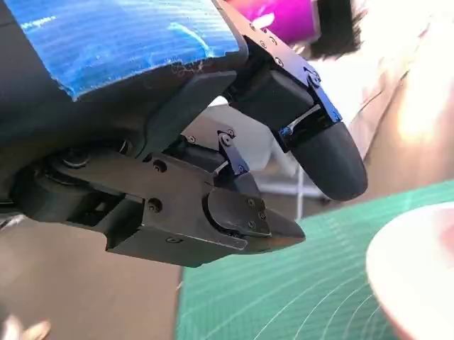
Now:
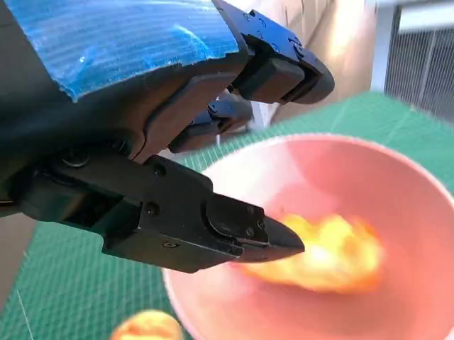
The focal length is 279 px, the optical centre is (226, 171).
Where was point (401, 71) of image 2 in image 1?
out of view
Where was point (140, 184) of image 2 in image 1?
on the gripper
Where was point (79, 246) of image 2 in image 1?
[229, 284]
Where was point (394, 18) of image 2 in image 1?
out of view
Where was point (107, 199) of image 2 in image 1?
on the gripper
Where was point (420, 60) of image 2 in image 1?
out of view
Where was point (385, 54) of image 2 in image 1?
out of view
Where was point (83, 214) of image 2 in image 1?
on the gripper
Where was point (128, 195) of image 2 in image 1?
on the gripper
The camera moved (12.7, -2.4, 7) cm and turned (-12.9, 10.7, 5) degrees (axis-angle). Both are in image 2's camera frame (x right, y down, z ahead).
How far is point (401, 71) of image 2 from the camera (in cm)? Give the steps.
In image 1: out of view, so can't triangulate
Depth: about 100.2 cm
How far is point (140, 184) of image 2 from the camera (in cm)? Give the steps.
In image 1: it moves with the camera, so can't triangulate
Depth: about 7.2 cm
